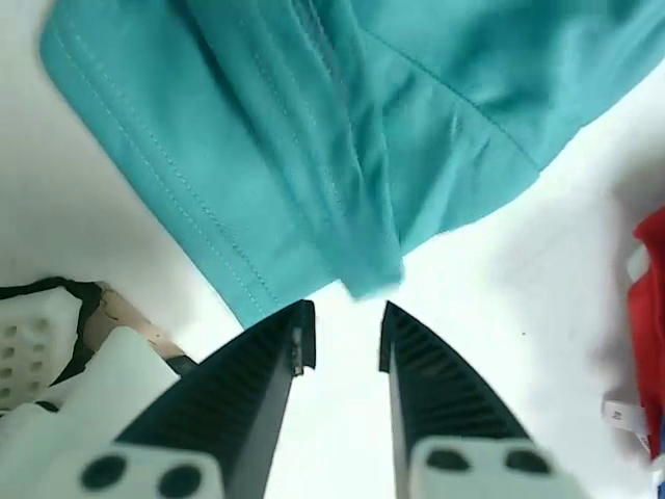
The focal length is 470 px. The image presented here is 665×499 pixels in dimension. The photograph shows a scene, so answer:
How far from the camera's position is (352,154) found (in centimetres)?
16.0

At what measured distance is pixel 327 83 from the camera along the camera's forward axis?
151 mm

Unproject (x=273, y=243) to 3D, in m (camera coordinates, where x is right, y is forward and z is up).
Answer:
(-0.019, 0.170, 0.000)

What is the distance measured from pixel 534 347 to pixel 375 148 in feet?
0.362

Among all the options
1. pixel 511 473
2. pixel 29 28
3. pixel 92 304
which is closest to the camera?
pixel 511 473

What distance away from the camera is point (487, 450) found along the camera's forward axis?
0.077m

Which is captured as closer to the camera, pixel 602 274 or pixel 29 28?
pixel 29 28

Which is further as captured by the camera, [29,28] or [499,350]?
[499,350]

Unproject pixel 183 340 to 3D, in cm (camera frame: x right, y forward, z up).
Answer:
(-5.5, 18.2, -3.8)

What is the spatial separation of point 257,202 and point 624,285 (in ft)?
0.491

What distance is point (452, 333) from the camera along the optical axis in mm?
192

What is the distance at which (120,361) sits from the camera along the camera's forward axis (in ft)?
0.466

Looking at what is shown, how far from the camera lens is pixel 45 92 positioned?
14.7cm

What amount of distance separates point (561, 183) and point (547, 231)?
1.9 cm

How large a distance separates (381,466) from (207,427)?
0.152m

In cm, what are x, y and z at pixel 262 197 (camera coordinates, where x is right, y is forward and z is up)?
(-2.2, 16.4, 1.6)

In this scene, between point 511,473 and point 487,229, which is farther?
point 487,229

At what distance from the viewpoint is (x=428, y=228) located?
17.2 centimetres

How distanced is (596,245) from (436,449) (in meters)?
0.141

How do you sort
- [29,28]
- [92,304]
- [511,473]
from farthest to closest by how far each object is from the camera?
[92,304], [29,28], [511,473]

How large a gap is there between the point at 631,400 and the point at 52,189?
25.0 centimetres

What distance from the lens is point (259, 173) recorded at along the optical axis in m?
0.161

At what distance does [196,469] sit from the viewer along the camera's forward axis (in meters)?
0.072
